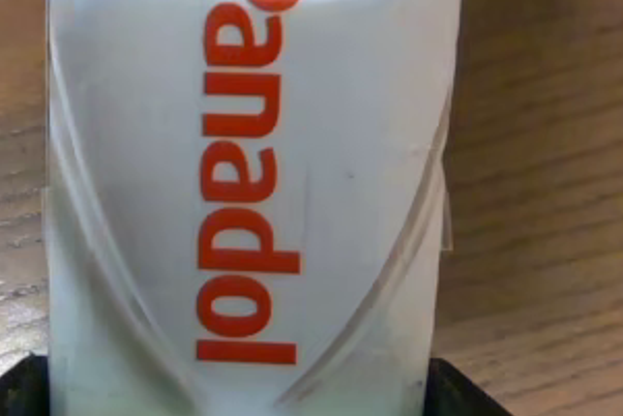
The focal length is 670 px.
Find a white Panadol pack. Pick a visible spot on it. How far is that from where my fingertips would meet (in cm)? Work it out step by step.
Where the fingertips would meet: pixel (232, 411), depth ≈ 9.5 cm
White Panadol pack: pixel (251, 23), depth ≈ 7.3 cm
Forward = object depth - fingertip depth = 7.3 - 9.5 = -2.2 cm
Right of the fingertips ≈ 0.2 cm
Down from the fingertips ≈ -5.0 cm
Straight-line distance = √(forward² + right² + down²) = √((-2.2)² + 0.2² + (-5.0)²) = 5.5 cm
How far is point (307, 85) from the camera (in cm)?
7.4
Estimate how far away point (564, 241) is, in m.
0.109
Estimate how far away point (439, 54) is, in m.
0.076
